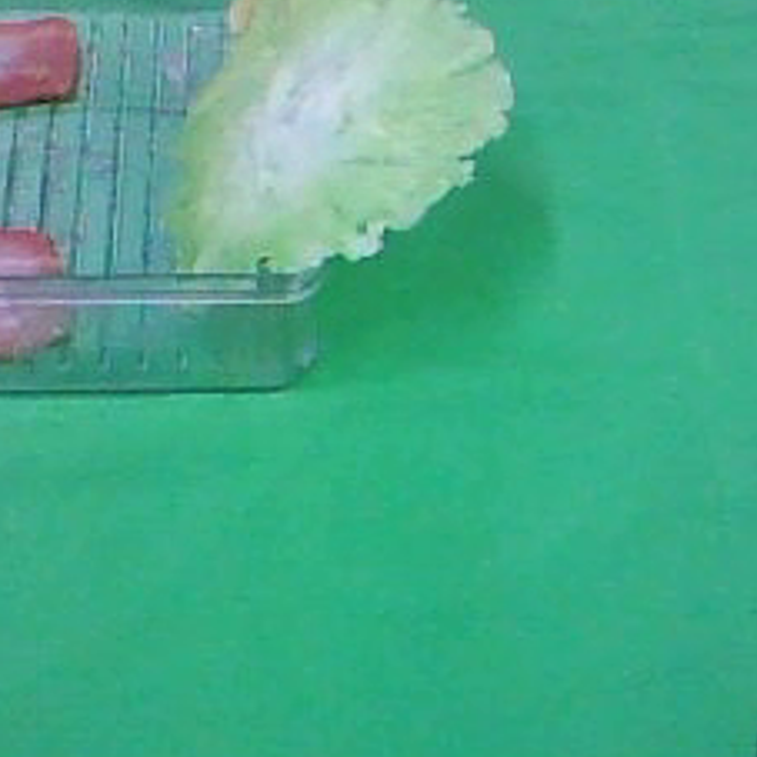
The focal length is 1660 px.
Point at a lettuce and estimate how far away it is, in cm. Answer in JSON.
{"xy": [351, 111], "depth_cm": 44.9}
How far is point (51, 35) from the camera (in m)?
0.544
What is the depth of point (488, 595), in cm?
41.5
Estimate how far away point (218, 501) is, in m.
0.434
